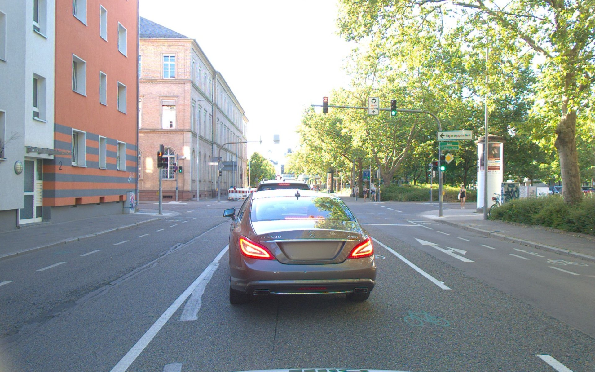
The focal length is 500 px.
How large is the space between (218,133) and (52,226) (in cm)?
4263

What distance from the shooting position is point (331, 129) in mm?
65840

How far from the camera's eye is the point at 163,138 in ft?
145

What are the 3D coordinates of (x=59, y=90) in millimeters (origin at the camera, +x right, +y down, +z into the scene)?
(-8765, -3159, 18028)

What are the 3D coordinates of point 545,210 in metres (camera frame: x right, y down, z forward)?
(8.60, 0.94, 17.67)

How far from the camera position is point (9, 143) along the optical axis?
14834 millimetres

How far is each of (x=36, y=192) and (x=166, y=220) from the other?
20.2ft

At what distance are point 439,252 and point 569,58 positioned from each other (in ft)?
27.0

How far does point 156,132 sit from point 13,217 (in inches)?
1157

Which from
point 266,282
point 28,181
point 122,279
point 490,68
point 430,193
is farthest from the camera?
point 430,193

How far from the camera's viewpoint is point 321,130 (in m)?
76.7

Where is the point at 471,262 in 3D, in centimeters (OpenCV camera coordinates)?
(355, 158, 1054)

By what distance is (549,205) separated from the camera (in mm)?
17635

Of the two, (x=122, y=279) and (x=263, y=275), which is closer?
(x=263, y=275)

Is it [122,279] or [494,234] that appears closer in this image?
[122,279]

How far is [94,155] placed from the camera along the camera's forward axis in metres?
21.3

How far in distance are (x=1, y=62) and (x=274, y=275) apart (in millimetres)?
12889

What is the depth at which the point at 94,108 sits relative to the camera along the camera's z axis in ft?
69.7

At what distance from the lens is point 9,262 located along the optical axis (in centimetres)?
1034

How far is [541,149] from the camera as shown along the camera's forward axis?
68.3 ft

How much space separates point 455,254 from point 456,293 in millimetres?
4797

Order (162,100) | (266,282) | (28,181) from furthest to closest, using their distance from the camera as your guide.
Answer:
(162,100)
(28,181)
(266,282)

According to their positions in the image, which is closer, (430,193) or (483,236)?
(483,236)
